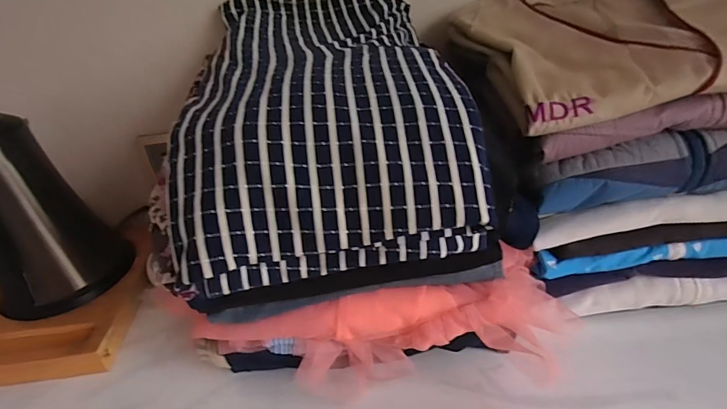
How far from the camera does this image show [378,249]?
0.834ft

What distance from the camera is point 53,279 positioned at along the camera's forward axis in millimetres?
445

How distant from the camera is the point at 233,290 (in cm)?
24.8

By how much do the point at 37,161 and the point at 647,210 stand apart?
605mm

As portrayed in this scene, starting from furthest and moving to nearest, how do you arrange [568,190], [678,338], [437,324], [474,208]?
[678,338] > [568,190] > [437,324] > [474,208]

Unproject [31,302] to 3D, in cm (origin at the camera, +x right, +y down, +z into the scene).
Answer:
(-36.5, 10.8, 43.1)

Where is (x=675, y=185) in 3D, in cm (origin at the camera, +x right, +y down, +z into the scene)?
(26.5, -1.6, 36.1)

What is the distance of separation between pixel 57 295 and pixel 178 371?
17.6 centimetres

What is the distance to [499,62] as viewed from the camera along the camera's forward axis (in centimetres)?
37.7

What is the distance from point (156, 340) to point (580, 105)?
1.510 feet

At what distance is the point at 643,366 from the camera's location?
1.241 ft

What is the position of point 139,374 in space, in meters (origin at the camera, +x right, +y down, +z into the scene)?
(-0.229, 0.174, 0.401)

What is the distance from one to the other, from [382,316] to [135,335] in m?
0.29

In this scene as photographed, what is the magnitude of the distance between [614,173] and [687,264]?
14.9 cm

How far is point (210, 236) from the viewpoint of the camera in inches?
9.04

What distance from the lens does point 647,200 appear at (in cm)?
38.4

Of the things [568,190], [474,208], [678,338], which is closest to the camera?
[474,208]

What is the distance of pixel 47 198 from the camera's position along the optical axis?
43.8cm

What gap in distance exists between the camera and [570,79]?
33.8 cm

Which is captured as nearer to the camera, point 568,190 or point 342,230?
point 342,230

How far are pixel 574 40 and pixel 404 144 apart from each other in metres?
0.25

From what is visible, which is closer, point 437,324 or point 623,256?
point 437,324

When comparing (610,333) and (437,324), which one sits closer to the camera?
(437,324)
